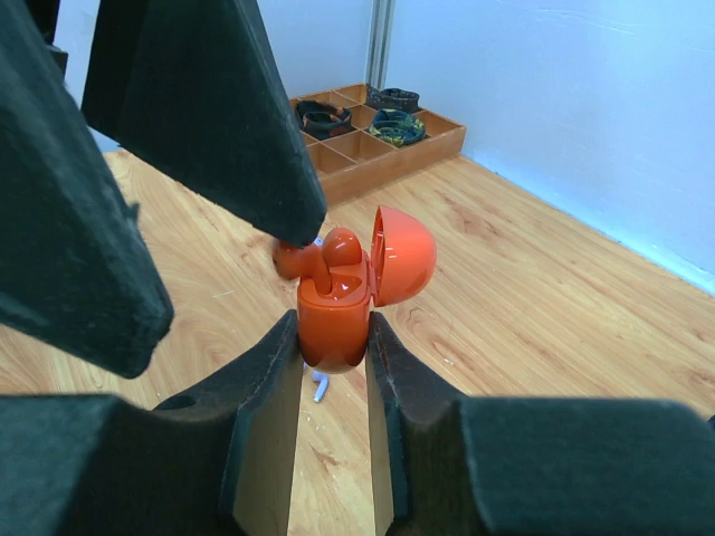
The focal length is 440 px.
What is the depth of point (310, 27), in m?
0.78
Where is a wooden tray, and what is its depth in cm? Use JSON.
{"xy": [353, 162], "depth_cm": 60.9}
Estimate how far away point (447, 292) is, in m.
0.49
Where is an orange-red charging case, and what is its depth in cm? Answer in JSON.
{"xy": [398, 270], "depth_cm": 11.1}
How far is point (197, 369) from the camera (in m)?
0.38
